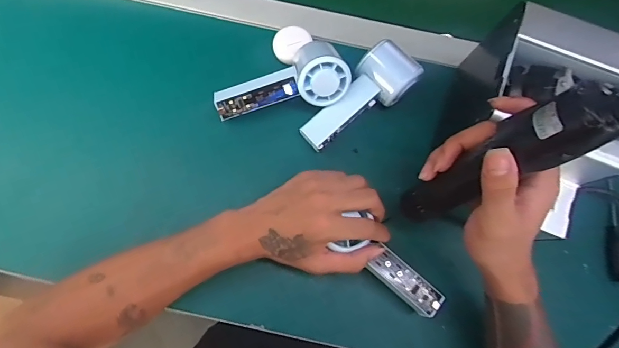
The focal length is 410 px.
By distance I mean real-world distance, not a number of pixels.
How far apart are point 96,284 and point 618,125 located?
0.414 metres

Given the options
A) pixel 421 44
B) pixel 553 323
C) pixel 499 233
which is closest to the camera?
pixel 499 233

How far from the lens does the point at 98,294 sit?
0.371m

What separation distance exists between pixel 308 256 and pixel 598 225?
332 millimetres

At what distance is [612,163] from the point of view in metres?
0.347

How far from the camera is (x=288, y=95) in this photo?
45.3 cm

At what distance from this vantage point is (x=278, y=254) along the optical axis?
1.294 feet

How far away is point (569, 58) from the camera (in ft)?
1.194

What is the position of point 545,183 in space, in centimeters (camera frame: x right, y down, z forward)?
(16.7, 0.6, 30.2)

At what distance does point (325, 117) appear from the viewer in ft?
1.506

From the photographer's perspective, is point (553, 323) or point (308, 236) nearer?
point (308, 236)

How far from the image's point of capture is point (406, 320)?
0.454m

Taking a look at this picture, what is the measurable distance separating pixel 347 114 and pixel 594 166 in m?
0.232

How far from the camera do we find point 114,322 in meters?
0.371

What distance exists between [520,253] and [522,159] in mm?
87

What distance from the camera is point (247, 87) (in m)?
0.454

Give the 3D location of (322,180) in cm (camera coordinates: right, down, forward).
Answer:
(1.2, 0.6, 40.0)

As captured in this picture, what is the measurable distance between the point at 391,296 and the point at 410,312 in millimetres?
26

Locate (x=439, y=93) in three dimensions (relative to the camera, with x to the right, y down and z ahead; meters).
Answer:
(0.158, -0.100, 0.506)

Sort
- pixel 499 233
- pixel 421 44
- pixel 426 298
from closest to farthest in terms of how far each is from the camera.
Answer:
pixel 499 233, pixel 426 298, pixel 421 44

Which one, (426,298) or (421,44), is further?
(421,44)

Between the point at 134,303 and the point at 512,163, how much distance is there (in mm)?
337

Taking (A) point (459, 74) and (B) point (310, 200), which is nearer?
(B) point (310, 200)
